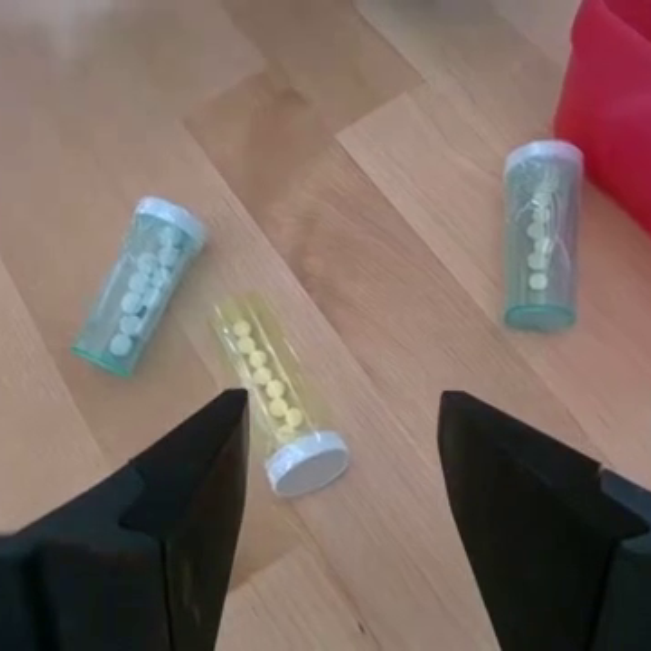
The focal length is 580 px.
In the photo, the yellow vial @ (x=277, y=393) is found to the left of the gripper.
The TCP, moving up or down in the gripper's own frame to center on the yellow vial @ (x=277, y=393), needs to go 0.039 m down.
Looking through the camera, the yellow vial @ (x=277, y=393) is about 0.206 m away.
